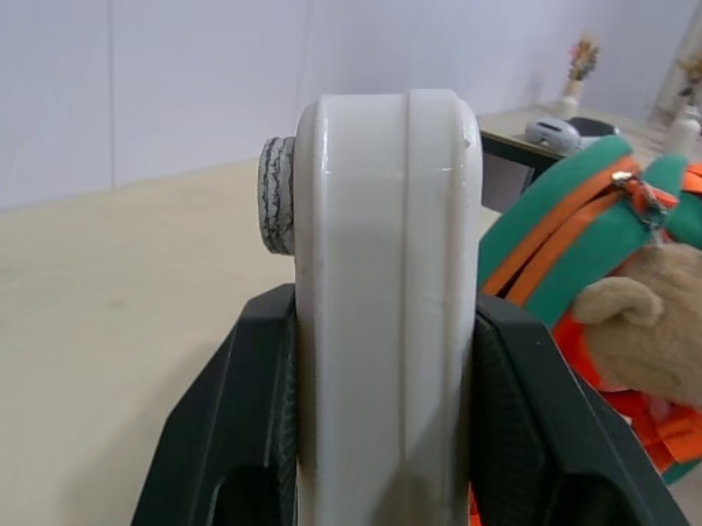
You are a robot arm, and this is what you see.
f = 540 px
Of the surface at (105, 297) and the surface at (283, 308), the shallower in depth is the surface at (283, 308).
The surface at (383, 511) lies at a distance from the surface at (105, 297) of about 398mm.
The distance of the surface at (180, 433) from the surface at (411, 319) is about 34mm.
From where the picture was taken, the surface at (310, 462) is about 78mm away.
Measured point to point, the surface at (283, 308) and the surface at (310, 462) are 23mm apart.
